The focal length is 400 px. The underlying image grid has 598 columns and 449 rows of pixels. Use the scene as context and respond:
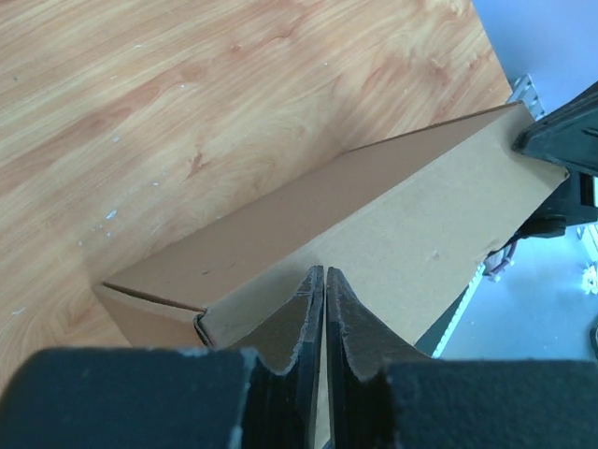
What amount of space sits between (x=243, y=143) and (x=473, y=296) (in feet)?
1.173

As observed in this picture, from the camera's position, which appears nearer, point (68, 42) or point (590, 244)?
point (68, 42)

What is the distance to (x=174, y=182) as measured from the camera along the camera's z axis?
31.5cm

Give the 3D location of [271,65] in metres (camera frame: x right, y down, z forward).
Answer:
(-0.025, -0.145, 0.373)

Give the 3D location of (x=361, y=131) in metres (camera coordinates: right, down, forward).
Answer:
(0.067, -0.099, 0.429)

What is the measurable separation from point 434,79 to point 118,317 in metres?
0.456

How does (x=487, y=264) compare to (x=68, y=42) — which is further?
(x=487, y=264)

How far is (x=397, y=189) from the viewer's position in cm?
18.2

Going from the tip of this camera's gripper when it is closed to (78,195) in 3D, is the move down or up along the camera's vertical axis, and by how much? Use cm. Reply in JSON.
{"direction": "up", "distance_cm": 3.8}

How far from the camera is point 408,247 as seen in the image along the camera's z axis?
0.175m

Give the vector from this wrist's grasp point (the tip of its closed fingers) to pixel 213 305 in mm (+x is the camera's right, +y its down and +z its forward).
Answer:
(-37, 8, -13)

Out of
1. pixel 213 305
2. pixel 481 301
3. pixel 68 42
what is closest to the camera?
pixel 213 305

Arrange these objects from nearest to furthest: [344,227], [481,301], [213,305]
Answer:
[213,305]
[344,227]
[481,301]

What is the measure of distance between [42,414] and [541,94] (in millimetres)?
810

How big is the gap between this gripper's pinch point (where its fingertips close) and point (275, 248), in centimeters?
2.7

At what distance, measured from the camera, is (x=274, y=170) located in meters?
0.364

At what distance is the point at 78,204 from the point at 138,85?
98mm

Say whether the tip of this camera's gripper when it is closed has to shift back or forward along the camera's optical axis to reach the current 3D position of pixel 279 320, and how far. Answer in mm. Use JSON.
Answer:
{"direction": "back", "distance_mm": 54}

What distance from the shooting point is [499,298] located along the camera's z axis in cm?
54.4

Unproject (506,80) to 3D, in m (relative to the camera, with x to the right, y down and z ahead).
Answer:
(0.331, -0.228, 0.619)

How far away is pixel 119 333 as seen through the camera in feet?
0.928

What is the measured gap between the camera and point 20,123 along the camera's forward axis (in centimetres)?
26.4

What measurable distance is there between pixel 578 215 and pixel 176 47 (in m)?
0.405

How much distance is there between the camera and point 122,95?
300 millimetres

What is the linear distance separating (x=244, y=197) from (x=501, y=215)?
0.206m

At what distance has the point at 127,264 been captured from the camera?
0.953 feet

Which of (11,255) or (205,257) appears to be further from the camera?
(11,255)
